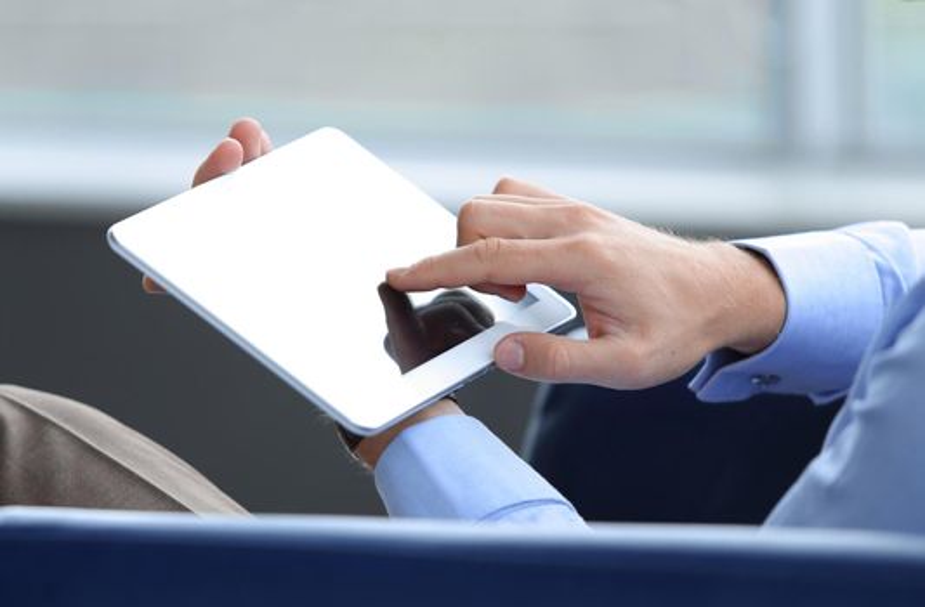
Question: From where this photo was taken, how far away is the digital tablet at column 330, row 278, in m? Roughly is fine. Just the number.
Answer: 1.24

